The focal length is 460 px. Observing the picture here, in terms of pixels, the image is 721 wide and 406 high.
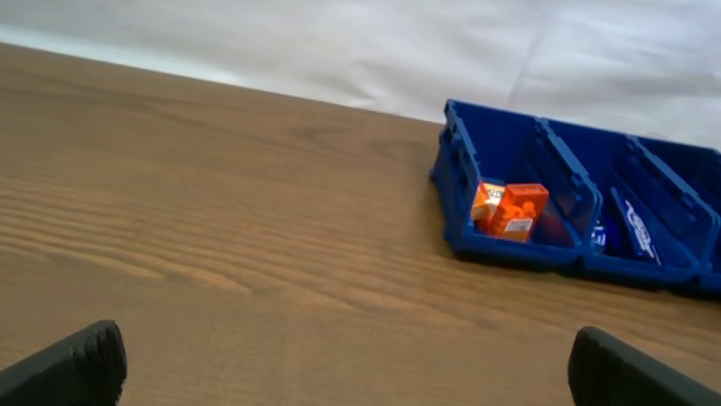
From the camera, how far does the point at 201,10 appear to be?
544 millimetres

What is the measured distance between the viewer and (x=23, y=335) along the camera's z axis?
0.259 metres

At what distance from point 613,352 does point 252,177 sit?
0.387 m

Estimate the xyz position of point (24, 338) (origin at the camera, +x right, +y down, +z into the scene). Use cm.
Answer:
(-19.3, 7.8, 25.8)

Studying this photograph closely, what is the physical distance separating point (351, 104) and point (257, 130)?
148 millimetres

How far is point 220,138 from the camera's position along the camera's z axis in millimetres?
482

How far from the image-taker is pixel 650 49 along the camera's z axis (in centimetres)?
55.5

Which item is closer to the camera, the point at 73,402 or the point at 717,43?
the point at 73,402

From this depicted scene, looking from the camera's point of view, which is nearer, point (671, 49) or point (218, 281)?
point (218, 281)

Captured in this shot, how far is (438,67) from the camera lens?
57.2 cm

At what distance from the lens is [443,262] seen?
394 mm

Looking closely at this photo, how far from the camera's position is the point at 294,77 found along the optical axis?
0.587 m

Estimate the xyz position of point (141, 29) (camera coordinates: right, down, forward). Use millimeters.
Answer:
(-276, -220, 559)

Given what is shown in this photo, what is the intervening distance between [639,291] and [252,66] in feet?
1.594

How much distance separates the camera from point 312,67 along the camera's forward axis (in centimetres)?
57.8

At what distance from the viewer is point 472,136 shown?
49.3 cm

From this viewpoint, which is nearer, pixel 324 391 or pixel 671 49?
pixel 324 391

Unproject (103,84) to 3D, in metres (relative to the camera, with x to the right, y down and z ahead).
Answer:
(-0.308, -0.141, 0.530)

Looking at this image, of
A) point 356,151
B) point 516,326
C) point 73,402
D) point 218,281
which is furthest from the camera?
point 356,151

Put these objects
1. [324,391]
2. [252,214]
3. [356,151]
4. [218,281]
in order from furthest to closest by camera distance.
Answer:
1. [356,151]
2. [252,214]
3. [218,281]
4. [324,391]

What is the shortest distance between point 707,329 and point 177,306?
0.413m

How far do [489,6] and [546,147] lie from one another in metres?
0.196

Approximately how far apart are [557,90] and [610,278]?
0.889 ft
